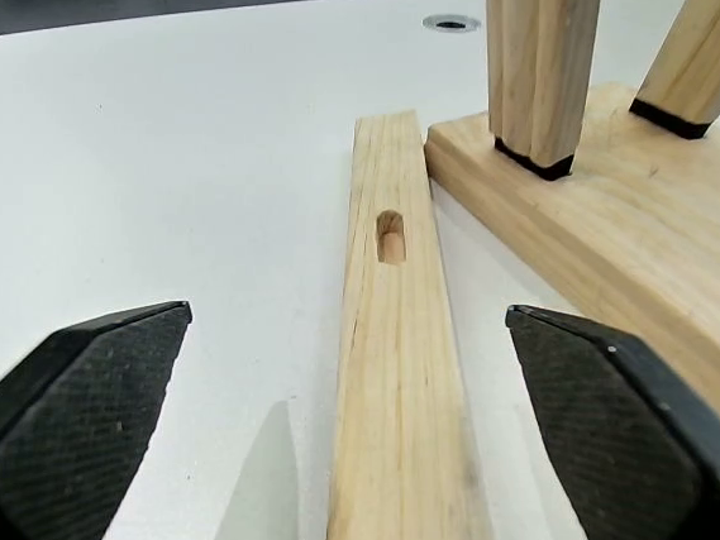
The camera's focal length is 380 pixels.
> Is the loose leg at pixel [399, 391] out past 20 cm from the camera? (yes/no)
No.
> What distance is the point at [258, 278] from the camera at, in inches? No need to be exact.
7
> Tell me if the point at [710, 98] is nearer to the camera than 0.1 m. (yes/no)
No.
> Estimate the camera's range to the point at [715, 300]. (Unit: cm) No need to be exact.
12
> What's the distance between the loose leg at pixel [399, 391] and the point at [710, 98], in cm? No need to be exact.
21
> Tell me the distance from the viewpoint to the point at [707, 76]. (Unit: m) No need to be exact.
0.18
